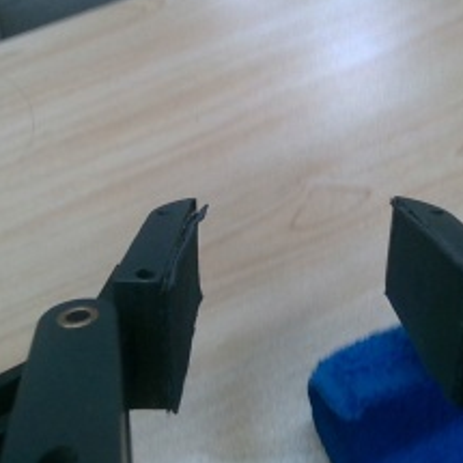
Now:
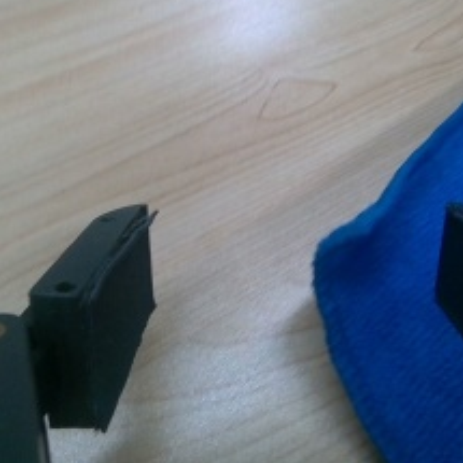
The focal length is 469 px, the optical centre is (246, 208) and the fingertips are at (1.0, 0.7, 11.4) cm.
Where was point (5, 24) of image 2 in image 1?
[83, 136]
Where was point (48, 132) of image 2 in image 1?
[104, 236]
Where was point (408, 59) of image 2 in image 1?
[449, 163]
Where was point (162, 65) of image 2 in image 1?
[209, 173]
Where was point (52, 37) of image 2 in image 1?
[119, 147]
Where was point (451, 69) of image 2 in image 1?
out of view
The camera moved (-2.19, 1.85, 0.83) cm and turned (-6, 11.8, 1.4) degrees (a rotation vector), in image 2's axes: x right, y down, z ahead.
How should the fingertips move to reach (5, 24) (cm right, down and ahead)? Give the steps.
In image 1: (83, 136)
Lens distortion: small
With the camera's turn undone = (83, 136) rotated by (6, -11.8, -1.4) degrees = (-44, 80)
Disparity in y = 80 − 24 = 56 px
Pixels from centre = 80 − 208 = -128 px
Depth = (focal length × move down − pixels from centre × move ahead) / disparity = (469 × 1.85 − (-128) × 0.83) / 56 = (867.65 − (-106.24)) / 56 = 973.89 / 56 = 17.4 cm
Right of the camera = (x − centre x) × depth / focal length = (5 − 246) × 17.4 / 469 = -8.9 cm
Down from the camera = (y − centre y) × depth / focal length = (24 − 208) × 17.4 / 469 = -6.8 cm
From the fingertips = (right, down, depth) − fingertips = (-8.9, -6.8, 17.4) − (1.0, 0.7, 11.4) = (-9.9, -7.5, 6.0) cm
If I closed now, would that point be between the fingertips? no
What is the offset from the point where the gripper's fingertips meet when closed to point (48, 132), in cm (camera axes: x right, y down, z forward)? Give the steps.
In image 1: (104, 236)
Lens distortion: small
With the camera's turn undone = (104, 236) rotated by (6, -11.8, -1.4) degrees = (-10, 192)
Disparity in y = 192 − 132 = 60 px
Pixels from centre = 192 − 208 = -16 px
Depth = (focal length × move down − pixels from centre × move ahead) / disparity = (469 × 1.85 − (-16) × 0.83) / 60 = (867.65 − (-13.28)) / 60 = 880.93 / 60 = 14.7 cm
Right of the camera = (x − centre x) × depth / focal length = (48 − 246) × 14.7 / 469 = -6.2 cm
Down from the camera = (y − centre y) × depth / focal length = (132 − 208) × 14.7 / 469 = -2.4 cm
From the fingertips = (right, down, depth) − fingertips = (-6.2, -2.4, 14.7) − (1.0, 0.7, 11.4) = (-7.2, -3.1, 3.3) cm
If I closed now, would that point be between the fingertips? no
